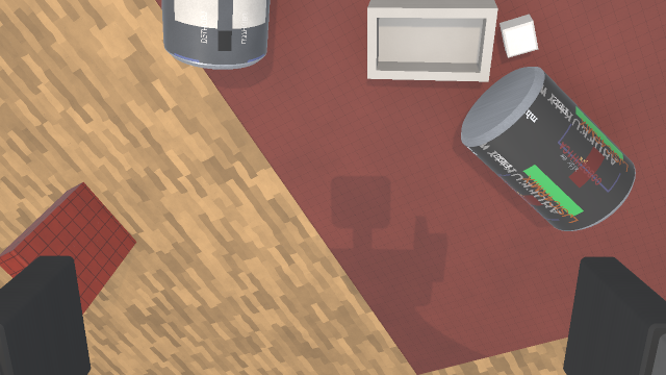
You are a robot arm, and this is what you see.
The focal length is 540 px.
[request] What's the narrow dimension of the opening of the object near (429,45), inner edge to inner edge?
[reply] 39 millimeters
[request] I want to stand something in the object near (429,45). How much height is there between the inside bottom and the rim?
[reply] 20 millimeters
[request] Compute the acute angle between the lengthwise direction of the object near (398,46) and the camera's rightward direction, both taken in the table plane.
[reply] 2 deg
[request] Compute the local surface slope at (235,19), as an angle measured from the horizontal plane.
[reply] 38 deg
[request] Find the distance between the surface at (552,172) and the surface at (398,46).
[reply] 145 millimeters
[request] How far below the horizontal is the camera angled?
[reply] 57 deg
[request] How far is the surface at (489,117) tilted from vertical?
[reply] 0 deg
